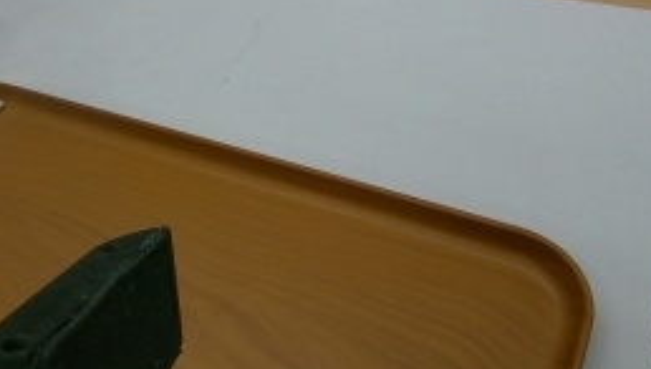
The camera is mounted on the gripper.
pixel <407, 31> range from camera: 36 centimetres
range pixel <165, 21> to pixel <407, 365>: 32 centimetres
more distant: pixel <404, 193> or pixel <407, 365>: pixel <404, 193>
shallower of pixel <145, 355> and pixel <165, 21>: pixel <145, 355>
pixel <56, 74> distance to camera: 38 centimetres
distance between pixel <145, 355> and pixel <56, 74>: 34 centimetres
